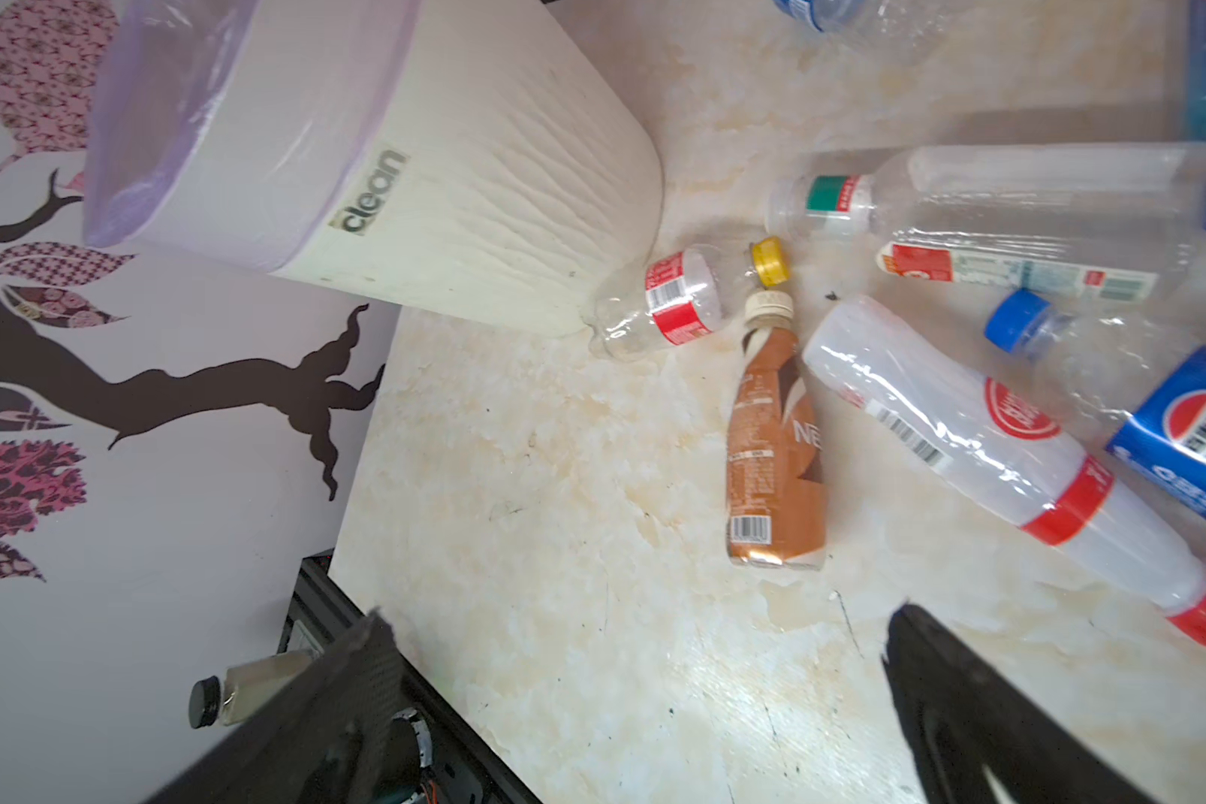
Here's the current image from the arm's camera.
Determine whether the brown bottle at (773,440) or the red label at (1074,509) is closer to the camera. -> The red label.
